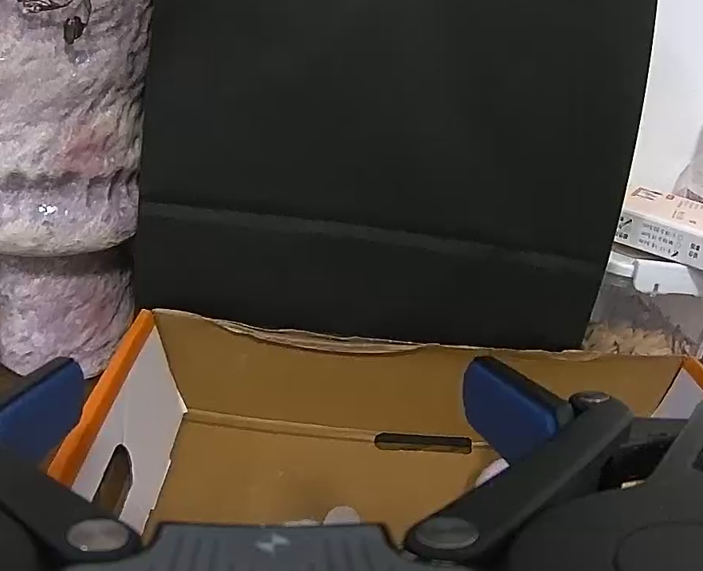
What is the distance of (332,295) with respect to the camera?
12.22 inches

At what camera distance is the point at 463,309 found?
0.314 m

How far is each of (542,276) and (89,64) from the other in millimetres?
257

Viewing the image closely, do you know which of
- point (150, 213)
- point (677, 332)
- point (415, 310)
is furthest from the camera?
point (677, 332)

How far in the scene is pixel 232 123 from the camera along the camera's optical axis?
0.276 meters

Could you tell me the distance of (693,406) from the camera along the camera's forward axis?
1.028 ft

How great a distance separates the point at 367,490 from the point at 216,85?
0.221 metres

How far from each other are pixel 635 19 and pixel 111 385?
0.298 m

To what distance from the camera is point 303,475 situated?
30.7cm

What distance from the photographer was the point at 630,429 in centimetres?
9.3

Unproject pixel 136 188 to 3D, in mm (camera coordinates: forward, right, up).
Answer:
(307, -117, 52)

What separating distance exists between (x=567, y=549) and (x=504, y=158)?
24.7 cm

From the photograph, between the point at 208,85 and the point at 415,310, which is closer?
the point at 208,85

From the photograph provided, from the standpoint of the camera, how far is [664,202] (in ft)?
1.152

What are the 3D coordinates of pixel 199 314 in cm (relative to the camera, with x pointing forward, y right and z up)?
(30.2, -7.8, -1.6)

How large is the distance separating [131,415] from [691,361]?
0.317 m

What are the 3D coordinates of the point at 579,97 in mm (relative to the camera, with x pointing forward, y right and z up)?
(268, 115, 89)

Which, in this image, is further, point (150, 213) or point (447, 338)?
point (447, 338)

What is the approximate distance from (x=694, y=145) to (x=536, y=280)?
221 mm

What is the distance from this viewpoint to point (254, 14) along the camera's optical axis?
0.255 metres

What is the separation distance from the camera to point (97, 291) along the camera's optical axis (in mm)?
329

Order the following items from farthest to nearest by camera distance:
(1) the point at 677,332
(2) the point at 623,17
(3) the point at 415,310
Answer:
1. (1) the point at 677,332
2. (3) the point at 415,310
3. (2) the point at 623,17

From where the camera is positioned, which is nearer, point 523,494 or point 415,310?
point 523,494
